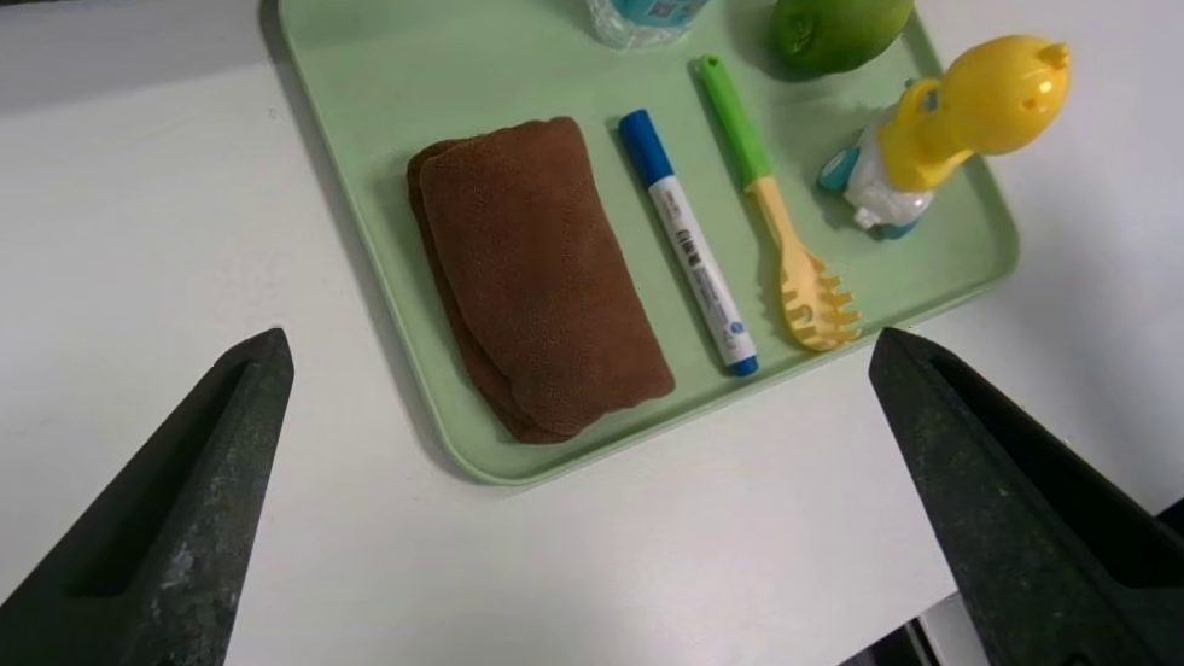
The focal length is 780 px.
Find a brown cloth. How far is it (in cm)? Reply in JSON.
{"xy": [547, 317], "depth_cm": 32.2}
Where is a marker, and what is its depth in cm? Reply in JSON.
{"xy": [648, 157], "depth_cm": 39.5}
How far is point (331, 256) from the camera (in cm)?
35.2
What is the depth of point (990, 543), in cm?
9.1
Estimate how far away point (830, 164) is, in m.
0.43
